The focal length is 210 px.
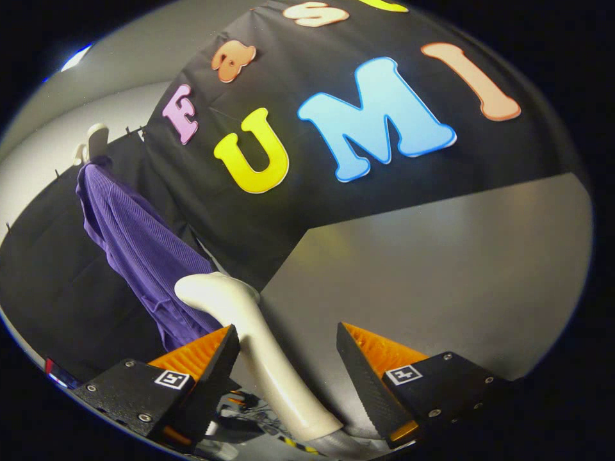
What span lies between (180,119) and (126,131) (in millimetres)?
733

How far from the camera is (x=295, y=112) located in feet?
1.728

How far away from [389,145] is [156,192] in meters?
1.194

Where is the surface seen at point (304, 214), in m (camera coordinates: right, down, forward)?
(-0.009, -0.060, 0.698)

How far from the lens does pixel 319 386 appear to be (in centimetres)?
12.7

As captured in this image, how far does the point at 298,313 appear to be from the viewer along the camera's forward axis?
0.760ft

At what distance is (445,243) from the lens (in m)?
0.204

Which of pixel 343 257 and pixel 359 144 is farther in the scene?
pixel 359 144

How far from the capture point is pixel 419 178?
1.508 feet

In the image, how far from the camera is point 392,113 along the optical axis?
404 mm

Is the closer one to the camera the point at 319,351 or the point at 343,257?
the point at 319,351

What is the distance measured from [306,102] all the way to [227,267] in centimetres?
95.0

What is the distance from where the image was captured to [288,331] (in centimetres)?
20.9

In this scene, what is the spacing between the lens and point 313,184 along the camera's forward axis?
24.79 inches

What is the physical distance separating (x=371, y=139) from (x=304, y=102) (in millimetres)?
227

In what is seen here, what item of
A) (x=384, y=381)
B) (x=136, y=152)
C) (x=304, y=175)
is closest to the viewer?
(x=384, y=381)

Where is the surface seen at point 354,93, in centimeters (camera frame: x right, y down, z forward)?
(13.2, -40.1, 41.8)

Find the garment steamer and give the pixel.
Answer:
[253,346]
